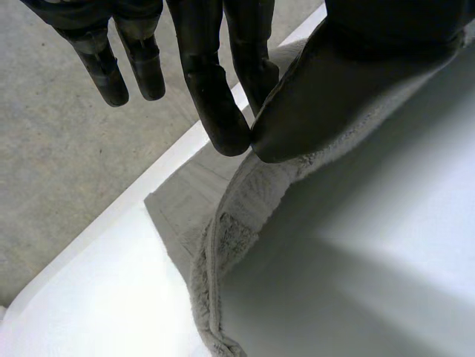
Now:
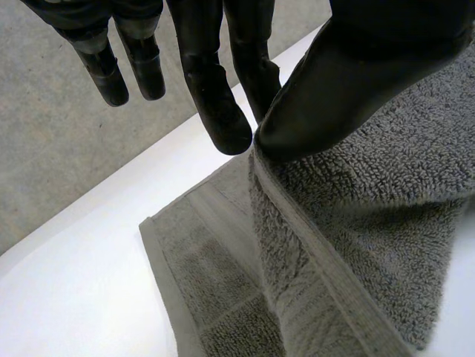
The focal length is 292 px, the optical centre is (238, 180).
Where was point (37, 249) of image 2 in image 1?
[53, 279]
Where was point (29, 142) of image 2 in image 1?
[34, 176]
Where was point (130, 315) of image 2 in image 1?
[146, 323]
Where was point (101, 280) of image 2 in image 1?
[115, 296]
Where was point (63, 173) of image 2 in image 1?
[70, 203]
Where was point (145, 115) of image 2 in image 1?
[142, 135]
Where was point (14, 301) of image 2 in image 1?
[34, 332]
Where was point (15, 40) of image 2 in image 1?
[10, 81]
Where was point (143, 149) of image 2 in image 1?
[145, 169]
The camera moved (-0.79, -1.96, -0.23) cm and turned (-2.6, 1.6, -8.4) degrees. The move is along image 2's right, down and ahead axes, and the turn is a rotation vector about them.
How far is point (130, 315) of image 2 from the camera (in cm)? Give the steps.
Match in image 1: (146, 323)
Lens distortion: small
Corrected for the turn = (146, 323) rotated by (2.6, -1.6, 8.4) degrees = (120, 293)
Shift in y = 293 - 315 = -22 px
Pixels from centre = 293 - 180 = 113 px
Depth = (focal length · move down - pixels from centre · move ahead) / shift = (292 · (-1.96) - 113 · (-0.23)) / (-22) = (-572.32 - (-25.99)) / (-22) = -546.33 / (-22) = 24.8 cm
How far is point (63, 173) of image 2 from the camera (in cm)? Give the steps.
Match in image 1: (70, 203)
Lens distortion: small
Corrected for the turn = (70, 203) rotated by (2.6, -1.6, 8.4) degrees = (58, 164)
Shift in y = 164 - 173 = -9 px, too small to triangulate
Depth by eye ≈ 62.5 cm
